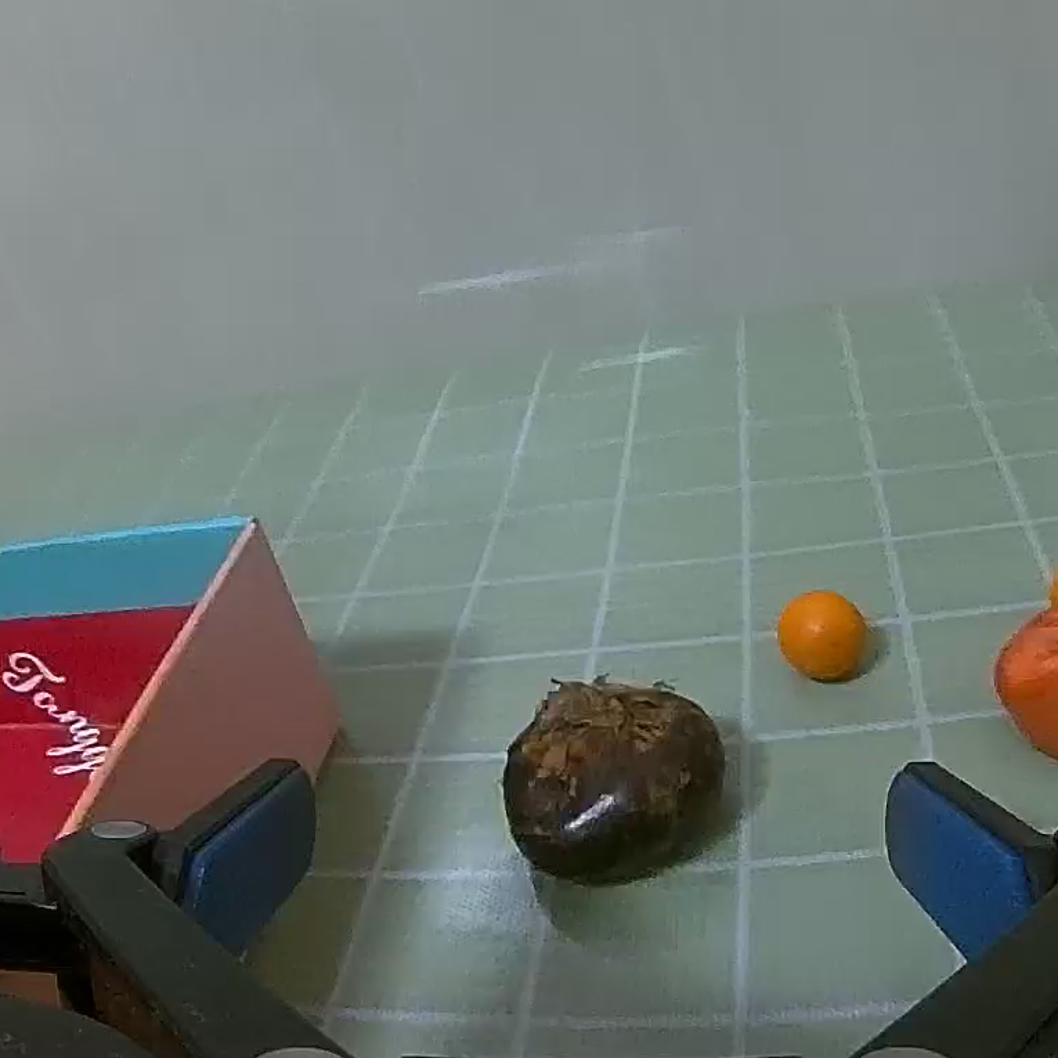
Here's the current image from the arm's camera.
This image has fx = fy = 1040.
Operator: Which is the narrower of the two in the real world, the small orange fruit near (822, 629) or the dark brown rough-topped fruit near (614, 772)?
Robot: The small orange fruit.
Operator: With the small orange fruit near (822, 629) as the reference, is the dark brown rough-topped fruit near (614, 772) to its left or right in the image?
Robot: Left.
